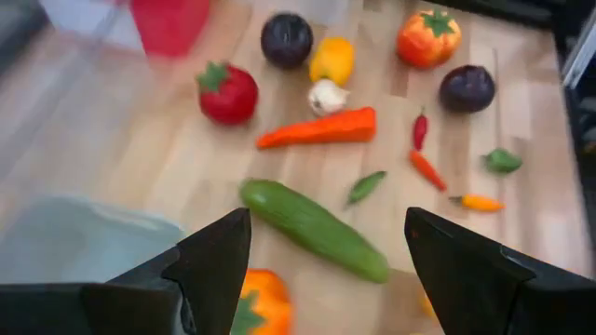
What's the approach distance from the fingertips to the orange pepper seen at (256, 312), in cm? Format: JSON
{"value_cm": 8.3}
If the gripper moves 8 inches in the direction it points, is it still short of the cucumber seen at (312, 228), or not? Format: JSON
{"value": false}
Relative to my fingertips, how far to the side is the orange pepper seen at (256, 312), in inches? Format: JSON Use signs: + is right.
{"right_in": -1.7}
